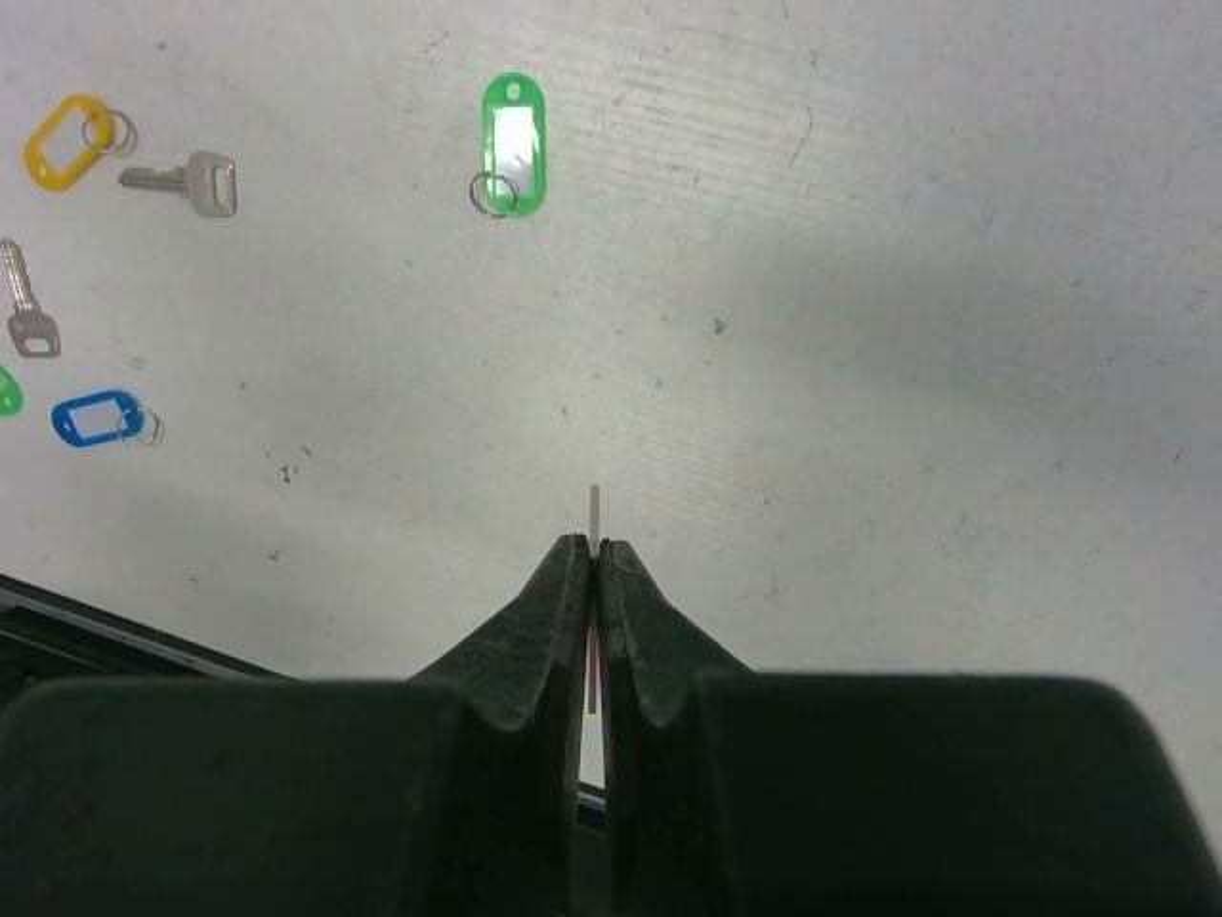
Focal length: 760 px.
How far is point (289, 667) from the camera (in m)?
0.367
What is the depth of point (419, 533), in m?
0.329
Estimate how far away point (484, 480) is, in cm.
31.5
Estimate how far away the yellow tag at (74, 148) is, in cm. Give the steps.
Physical size: about 2.4 cm
Endpoints: (46, 120), (90, 165)
Size in the image = sqrt((90 - 46)^2 + (165 - 120)^2) = 63 px
Distance from the camera = focal length * physical size / size in the image = 760 * 2.4 / 63 = 29.0 cm
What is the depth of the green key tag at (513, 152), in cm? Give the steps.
Physical size: about 4.8 cm
Endpoints: (513, 73), (513, 214)
Size in the image = 214 - 73 = 141 px
Distance from the camera = focal length * physical size / size in the image = 760 * 4.8 / 141 = 25.9 cm
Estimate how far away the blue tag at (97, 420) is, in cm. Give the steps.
Physical size: about 2.3 cm
Endpoints: (91, 394), (102, 442)
Size in the image = sqrt((102 - 91)^2 + (442 - 394)^2) = 49 px
Distance from the camera = focal length * physical size / size in the image = 760 * 2.3 / 49 = 35.7 cm
